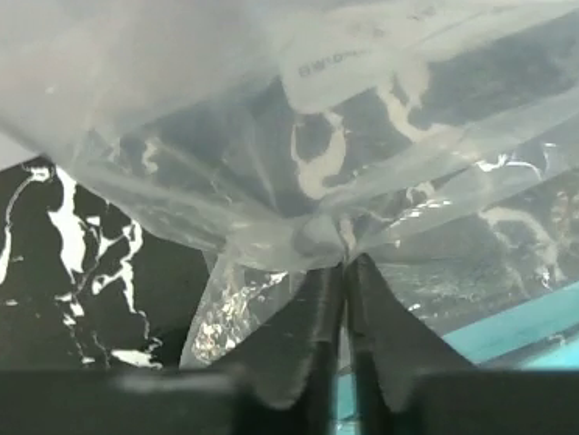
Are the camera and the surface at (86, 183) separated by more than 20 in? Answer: No.
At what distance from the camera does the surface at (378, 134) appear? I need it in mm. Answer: 207 mm.
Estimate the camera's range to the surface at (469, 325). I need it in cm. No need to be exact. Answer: 19 cm.
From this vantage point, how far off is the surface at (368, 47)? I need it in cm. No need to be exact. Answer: 21 cm.
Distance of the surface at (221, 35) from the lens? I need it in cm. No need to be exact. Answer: 22 cm.
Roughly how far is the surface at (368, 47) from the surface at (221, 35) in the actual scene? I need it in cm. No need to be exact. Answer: 5 cm.
